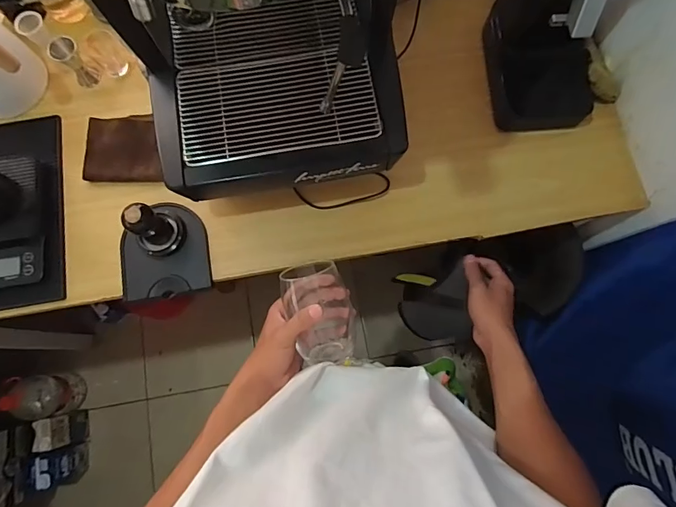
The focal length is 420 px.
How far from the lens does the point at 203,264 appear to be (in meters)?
0.612

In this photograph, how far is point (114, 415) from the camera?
145.3 cm

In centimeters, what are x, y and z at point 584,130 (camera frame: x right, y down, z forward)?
(37.8, -18.8, 64.1)

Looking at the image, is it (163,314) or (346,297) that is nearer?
(346,297)

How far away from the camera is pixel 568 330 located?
848mm

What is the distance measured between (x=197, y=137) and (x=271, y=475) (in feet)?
1.290

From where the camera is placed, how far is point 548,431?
1.492 ft

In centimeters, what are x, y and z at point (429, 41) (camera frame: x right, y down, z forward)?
(15.4, -35.8, 70.2)

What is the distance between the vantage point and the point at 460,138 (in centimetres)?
66.0

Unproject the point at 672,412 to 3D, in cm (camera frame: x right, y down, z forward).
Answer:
(51.5, 24.4, 64.2)

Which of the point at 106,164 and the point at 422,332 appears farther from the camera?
the point at 422,332

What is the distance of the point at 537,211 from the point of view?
620 millimetres

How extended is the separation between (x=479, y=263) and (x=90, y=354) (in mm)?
1428

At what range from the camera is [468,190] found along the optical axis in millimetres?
641

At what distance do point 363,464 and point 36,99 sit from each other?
29.11 inches

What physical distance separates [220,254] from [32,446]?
1.096 meters

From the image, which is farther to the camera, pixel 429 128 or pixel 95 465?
pixel 95 465

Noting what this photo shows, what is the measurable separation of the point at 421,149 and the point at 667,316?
18.13 inches

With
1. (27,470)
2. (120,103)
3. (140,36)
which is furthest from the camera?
(27,470)

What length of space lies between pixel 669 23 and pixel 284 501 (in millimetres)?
713

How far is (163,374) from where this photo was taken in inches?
58.49

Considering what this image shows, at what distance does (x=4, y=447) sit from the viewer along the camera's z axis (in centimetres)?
116.2

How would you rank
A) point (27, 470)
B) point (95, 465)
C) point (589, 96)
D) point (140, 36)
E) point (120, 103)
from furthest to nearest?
point (95, 465) → point (27, 470) → point (120, 103) → point (589, 96) → point (140, 36)
